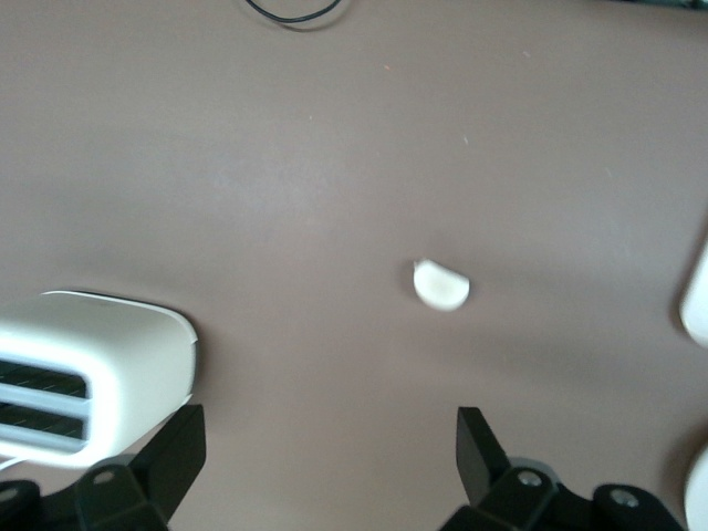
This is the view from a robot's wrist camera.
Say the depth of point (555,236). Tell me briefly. It's roughly 49.2 cm from the lens.
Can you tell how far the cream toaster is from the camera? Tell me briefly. I'd say 39.5 cm.
